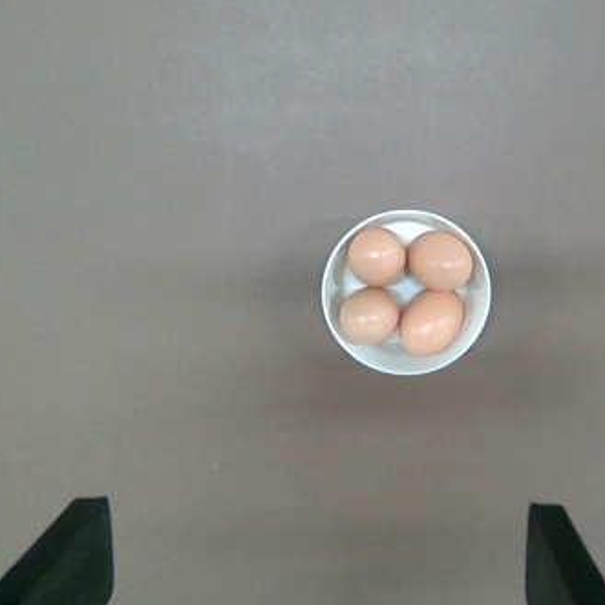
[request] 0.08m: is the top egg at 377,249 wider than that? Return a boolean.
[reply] False
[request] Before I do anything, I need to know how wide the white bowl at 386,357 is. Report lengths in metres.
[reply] I'd estimate 0.121m.
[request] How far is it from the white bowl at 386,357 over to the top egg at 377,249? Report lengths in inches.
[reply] 3.2in
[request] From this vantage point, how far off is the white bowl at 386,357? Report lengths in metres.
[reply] The depth is 0.515m.
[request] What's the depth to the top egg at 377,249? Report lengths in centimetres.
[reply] The depth is 49.2cm.
